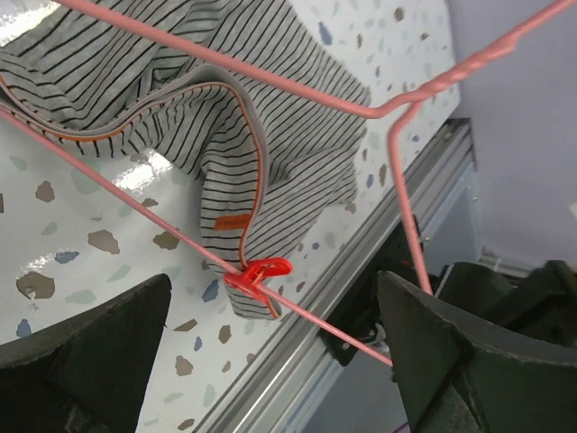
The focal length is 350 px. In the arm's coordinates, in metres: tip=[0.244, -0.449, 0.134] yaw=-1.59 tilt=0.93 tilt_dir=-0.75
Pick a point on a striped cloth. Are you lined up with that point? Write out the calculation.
Striped cloth: pixel (109, 94)
Going straight down, the gripper lands at: (161, 230)
Error right in the image ≈ -0.032 m
Error up in the image ≈ 0.080 m
Image right, in the arm's axes = (cos(yaw), sin(yaw)) = (cos(-1.59), sin(-1.59)) = (-0.019, -1.000)
Image up, in the arm's axes = (-sin(yaw), cos(yaw)) = (1.000, -0.019)
Move = error right × image right + error up × image up = -0.032 × (-0.019, -1.000) + 0.080 × (1.000, -0.019) = (0.081, 0.030) m
Goal = tip + move = (0.244, -0.449) + (0.081, 0.030) = (0.325, -0.419) m
Length of the move = √(0.081² + 0.030²) = 0.086 m
Lined up (within 0.02 m)? 0.086 ≥ 0.02, so no
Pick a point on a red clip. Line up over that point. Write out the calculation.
Red clip: pixel (259, 270)
Going straight down, the gripper lands at: (161, 230)
Error right in the image ≈ 0.027 m
Error up in the image ≈ -0.016 m
Image right, in the arm's axes = (cos(yaw), sin(yaw)) = (cos(-1.59), sin(-1.59)) = (-0.019, -1.000)
Image up, in the arm's axes = (-sin(yaw), cos(yaw)) = (1.000, -0.019)
Move = error right × image right + error up × image up = 0.027 × (-0.019, -1.000) + (-0.016) × (1.000, -0.019) = (-0.017, -0.027) m
Goal = tip + move = (0.244, -0.449) + (-0.017, -0.027) = (0.227, -0.476) m
Length of the move = √((-0.017)² + (-0.027)²) = 0.032 m
Lined up before moving (within 0.02 m)? 0.032 ≥ 0.02, so no
